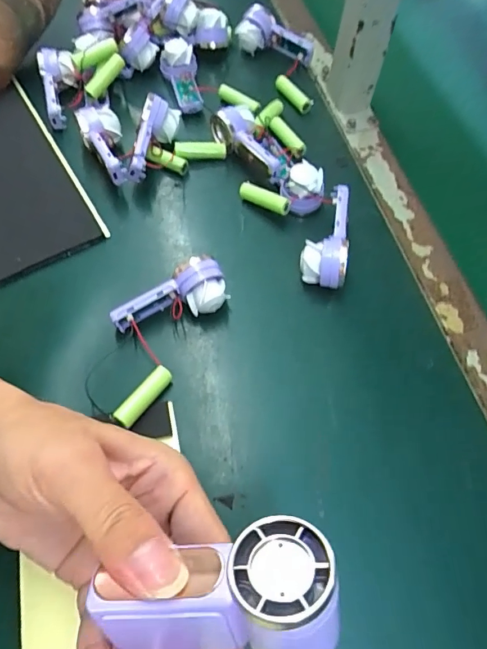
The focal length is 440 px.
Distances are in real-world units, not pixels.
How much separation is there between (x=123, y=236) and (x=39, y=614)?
287 mm

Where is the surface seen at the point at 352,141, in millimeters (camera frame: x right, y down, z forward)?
(115, -192, 463)

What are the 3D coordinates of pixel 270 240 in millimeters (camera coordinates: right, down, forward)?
(24, -77, 403)

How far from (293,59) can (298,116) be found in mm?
89

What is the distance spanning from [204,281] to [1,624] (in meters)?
0.248

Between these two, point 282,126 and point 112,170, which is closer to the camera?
point 112,170

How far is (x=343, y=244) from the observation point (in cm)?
35.4

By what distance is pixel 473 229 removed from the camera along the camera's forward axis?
2.123ft

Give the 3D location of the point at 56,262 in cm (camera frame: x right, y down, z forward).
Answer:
(-16.2, -5.3, 38.2)

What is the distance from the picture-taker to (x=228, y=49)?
1.669 ft

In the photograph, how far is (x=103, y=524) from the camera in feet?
0.545

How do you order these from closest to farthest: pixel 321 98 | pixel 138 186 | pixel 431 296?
1. pixel 431 296
2. pixel 138 186
3. pixel 321 98

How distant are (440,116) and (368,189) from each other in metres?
0.306

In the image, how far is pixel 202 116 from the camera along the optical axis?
0.473 m

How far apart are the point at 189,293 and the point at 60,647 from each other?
236mm

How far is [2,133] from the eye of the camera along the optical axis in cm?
48.0

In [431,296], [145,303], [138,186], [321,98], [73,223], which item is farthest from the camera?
[73,223]

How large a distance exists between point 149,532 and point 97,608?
0.102ft

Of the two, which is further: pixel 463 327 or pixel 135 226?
pixel 135 226

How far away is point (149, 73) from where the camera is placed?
19.51 inches

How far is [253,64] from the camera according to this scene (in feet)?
1.691

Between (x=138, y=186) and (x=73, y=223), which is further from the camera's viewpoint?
(x=73, y=223)

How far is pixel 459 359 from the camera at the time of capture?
0.350 meters
